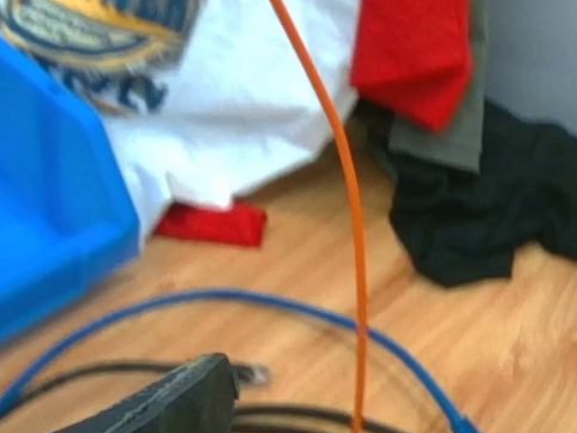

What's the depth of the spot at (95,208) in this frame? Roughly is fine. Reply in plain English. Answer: Its depth is about 499 millimetres.
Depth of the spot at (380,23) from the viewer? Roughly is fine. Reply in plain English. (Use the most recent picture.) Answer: Looks like 482 millimetres.
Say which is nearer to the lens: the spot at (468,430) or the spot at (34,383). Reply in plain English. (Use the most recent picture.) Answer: The spot at (468,430) is nearer the lens.
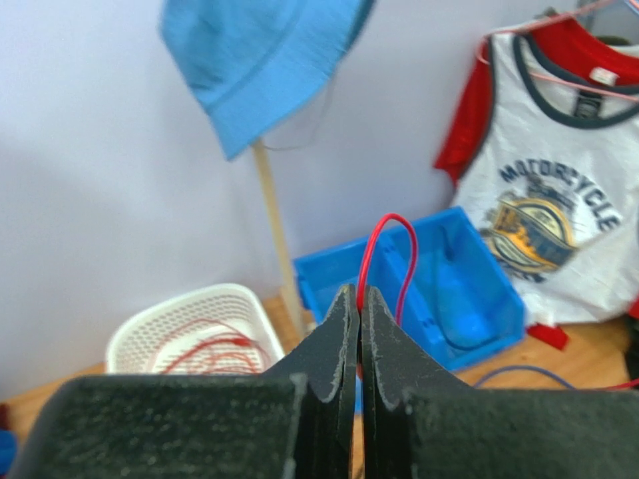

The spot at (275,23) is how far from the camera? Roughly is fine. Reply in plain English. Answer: Depth: 373 millimetres.
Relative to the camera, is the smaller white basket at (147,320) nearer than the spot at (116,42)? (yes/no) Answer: no
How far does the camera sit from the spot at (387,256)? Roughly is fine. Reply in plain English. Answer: The spot at (387,256) sits about 679 millimetres away.
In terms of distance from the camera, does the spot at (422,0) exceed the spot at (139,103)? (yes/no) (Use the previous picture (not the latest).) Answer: no
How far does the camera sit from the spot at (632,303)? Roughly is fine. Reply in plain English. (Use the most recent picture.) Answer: It's 593 millimetres away.
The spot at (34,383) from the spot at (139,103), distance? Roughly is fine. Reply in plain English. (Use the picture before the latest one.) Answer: ~208 millimetres
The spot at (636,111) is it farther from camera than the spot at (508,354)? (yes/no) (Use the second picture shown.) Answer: no
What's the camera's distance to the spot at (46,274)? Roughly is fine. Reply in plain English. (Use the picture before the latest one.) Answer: It's 461 millimetres away.
